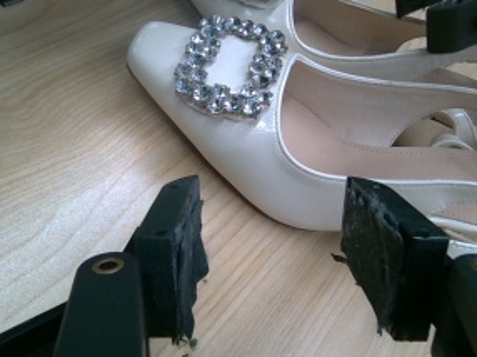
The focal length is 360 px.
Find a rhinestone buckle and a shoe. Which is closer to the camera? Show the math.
Rhinestone buckle: pixel (214, 99), depth ≈ 14.7 cm
Shoe: pixel (316, 125), depth ≈ 19.9 cm
Comparison: 14.7 < 19.9
Answer: rhinestone buckle
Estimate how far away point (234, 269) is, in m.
0.165
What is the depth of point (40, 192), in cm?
14.2
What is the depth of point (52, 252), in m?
0.135
